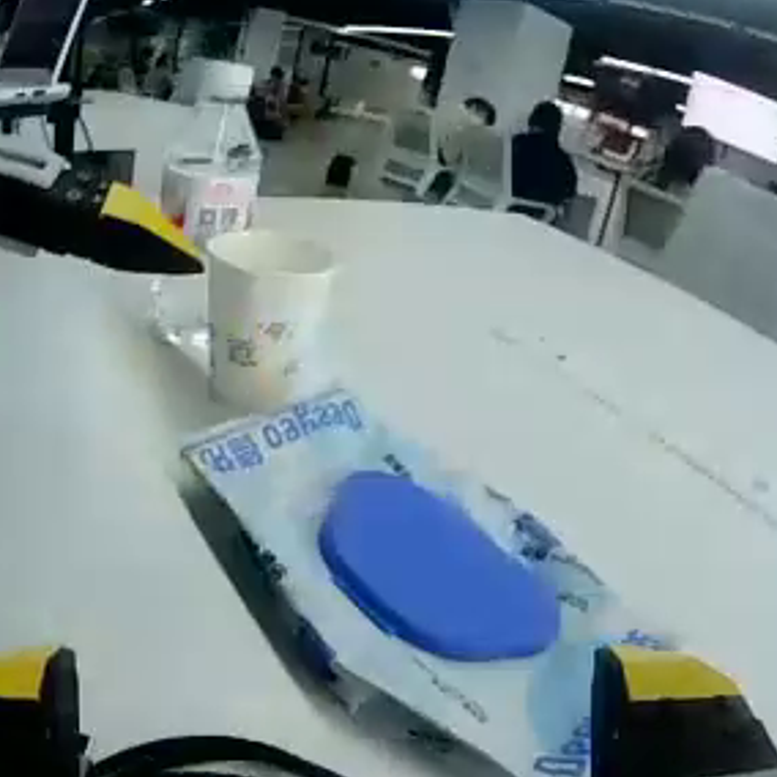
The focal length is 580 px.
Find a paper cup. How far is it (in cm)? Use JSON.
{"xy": [266, 277], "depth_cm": 26.8}
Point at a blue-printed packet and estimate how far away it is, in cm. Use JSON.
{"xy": [280, 463], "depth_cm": 25.3}
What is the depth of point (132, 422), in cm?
28.8
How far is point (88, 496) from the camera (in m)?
0.237
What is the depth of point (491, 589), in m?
0.208
